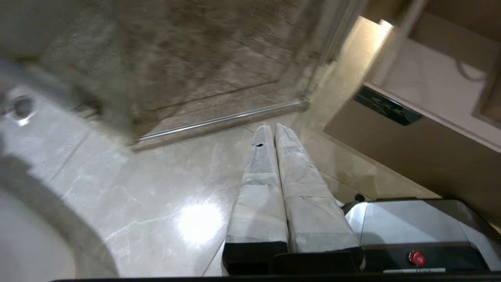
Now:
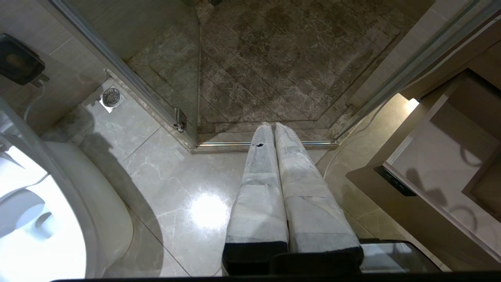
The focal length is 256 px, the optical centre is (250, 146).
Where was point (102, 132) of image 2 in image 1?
[17, 152]
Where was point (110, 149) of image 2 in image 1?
[31, 170]
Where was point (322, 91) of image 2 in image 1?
[278, 46]
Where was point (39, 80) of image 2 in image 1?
out of view
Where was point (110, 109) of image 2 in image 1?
[23, 122]
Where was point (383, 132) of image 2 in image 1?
[358, 77]
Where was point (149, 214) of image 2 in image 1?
[94, 240]
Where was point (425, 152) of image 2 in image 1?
[414, 77]
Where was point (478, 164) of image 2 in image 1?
[481, 77]
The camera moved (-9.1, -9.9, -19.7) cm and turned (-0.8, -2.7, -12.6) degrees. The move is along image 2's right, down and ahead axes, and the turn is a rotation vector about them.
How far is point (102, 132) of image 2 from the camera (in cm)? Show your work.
In image 1: (17, 152)
Lens distortion: small
Corrected for the turn = (17, 152) rotated by (0.8, 2.7, 12.6) degrees = (42, 101)
Disparity in x = 42 - 102 = -60 px
Pixels from centre = 42 - 250 = -208 px
Depth = (focal length * move right - pixels from centre * move ahead) / disparity = (256 * (-9.1) - (-208) * (-19.7)) / (-60) = (-2329.6 - 4097.6) / (-60) = -6427.2 / (-60) = 107.1 cm
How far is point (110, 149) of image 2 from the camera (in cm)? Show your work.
In image 1: (31, 170)
Lens distortion: small
Corrected for the turn = (31, 170) rotated by (0.8, 2.7, 12.6) degrees = (51, 120)
Disparity in x = 51 - 110 = -59 px
Pixels from centre = 51 - 250 = -199 px
Depth = (focal length * move right - pixels from centre * move ahead) / disparity = (256 * (-9.1) - (-199) * (-19.7)) / (-59) = (-2329.6 - 3920.3) / (-59) = -6249.9 / (-59) = 105.9 cm
